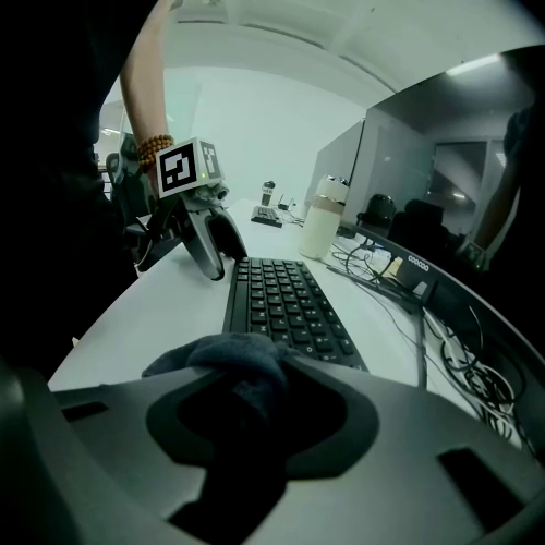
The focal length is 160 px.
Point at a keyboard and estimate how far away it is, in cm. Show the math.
Pixel: (265, 216)
Edge pixels: (252, 212), (281, 219)
Size in pixels = sqrt((281 - 252)^2 + (219 - 212)^2) = 30 px
True size ≈ 13.8 cm
Distance from the camera = focal length * true size / size in pixels = 160 * 13.8 / 30 = 73.6 cm
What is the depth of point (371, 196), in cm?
34.2
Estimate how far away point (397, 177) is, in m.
0.25
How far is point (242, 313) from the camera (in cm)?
16.0
